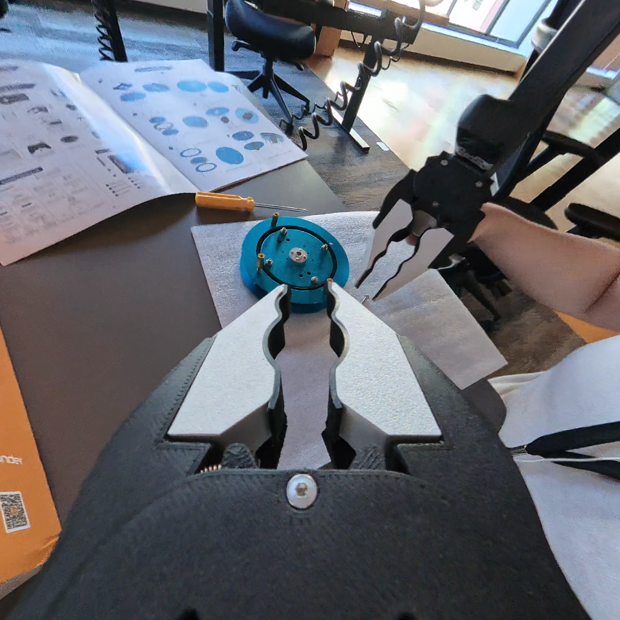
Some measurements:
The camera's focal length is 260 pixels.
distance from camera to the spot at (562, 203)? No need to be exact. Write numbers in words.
two hundred fifty-one centimetres
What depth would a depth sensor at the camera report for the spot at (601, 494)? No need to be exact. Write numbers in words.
nineteen centimetres
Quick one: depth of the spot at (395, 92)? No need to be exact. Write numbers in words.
two hundred eighty-five centimetres
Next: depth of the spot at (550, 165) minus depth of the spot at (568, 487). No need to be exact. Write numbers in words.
two hundred sixty-two centimetres
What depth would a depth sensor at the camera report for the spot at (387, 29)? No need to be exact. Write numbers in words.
one hundred thirty-five centimetres
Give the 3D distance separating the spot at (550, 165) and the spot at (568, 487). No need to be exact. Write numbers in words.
three hundred ninety-four centimetres
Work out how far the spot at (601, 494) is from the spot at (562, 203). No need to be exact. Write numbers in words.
three hundred forty-one centimetres
